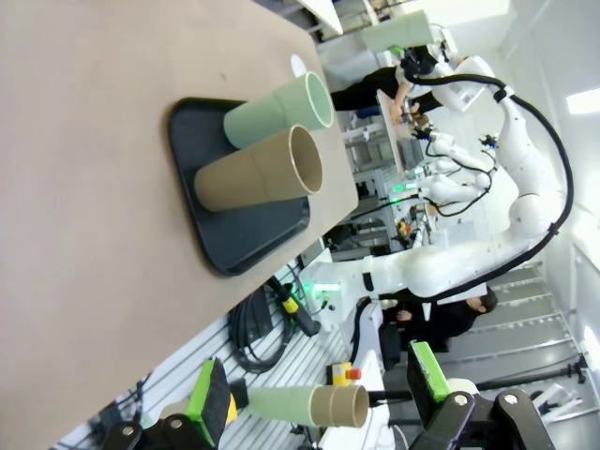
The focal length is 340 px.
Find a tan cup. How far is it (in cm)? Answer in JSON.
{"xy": [277, 169], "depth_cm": 37.5}
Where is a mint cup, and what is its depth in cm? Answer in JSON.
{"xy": [301, 102], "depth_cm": 44.8}
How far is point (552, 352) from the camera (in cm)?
299.2
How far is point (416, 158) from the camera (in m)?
2.486
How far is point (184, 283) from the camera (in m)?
0.401
